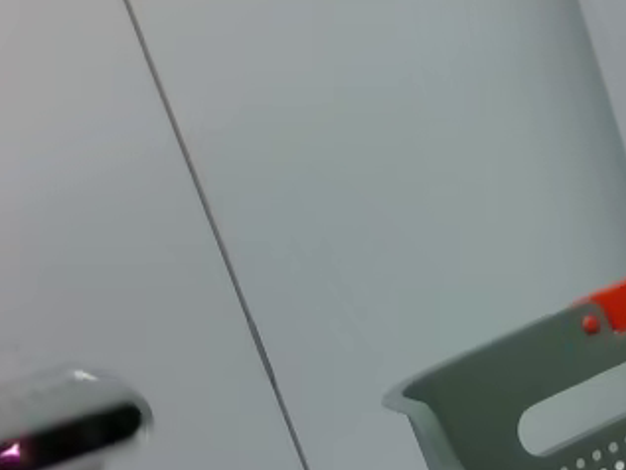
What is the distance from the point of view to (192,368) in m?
0.895

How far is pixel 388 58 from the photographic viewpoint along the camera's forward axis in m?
0.933

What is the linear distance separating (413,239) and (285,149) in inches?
4.85

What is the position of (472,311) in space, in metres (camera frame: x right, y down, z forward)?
(0.128, 0.061, 0.951)

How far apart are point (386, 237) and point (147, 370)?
0.209 metres

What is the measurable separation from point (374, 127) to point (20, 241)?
275 mm

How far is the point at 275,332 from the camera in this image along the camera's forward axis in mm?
911

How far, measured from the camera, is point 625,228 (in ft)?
3.219

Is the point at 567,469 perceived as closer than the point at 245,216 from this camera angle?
Yes

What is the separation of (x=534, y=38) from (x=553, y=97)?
49mm

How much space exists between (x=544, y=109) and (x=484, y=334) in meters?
0.188

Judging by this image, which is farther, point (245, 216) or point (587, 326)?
point (245, 216)

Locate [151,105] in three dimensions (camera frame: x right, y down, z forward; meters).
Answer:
(-0.116, -0.093, 0.889)

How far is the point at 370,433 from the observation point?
0.930m

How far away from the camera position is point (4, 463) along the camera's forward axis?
0.483 meters

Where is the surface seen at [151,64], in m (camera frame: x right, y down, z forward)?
(-0.116, -0.122, 0.891)

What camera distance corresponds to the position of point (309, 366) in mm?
918

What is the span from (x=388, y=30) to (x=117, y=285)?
283 millimetres

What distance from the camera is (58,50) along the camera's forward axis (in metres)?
0.874

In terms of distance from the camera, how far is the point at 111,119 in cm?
88.2

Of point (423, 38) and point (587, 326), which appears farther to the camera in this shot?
point (423, 38)
